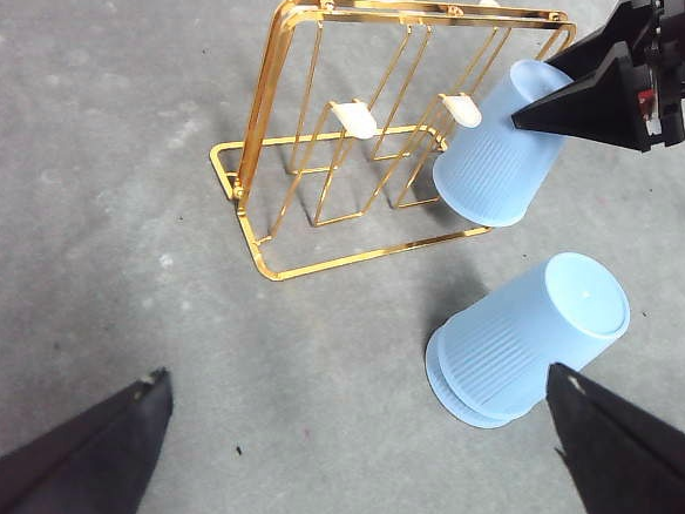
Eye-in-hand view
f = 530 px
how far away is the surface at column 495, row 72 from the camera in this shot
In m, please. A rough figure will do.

approx. 0.64 metres

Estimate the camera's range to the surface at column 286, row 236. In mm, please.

approx. 415 millimetres

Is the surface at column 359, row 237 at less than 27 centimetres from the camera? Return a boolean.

false

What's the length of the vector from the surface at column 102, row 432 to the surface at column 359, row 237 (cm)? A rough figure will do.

approx. 35 centimetres

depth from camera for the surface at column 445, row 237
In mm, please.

approx. 467 millimetres

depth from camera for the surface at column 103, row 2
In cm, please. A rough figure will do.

approx. 48 centimetres

